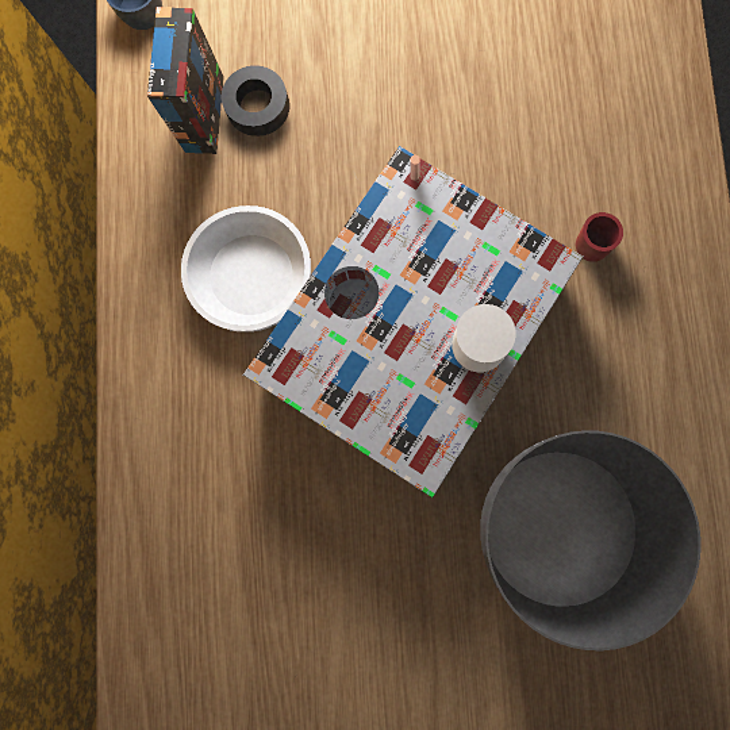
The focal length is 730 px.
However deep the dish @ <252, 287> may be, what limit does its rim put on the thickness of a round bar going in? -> 99 mm
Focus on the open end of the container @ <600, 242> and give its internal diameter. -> 27 mm
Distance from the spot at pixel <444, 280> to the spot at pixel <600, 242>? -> 167 mm
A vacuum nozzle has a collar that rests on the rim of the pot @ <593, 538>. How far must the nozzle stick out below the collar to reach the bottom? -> 108 mm
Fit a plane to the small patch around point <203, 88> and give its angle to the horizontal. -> 90 deg
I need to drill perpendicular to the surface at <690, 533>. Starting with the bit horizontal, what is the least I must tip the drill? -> 1 deg
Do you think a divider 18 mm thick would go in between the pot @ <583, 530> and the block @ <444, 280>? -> yes
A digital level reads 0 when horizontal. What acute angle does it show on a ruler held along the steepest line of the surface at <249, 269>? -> 0 deg
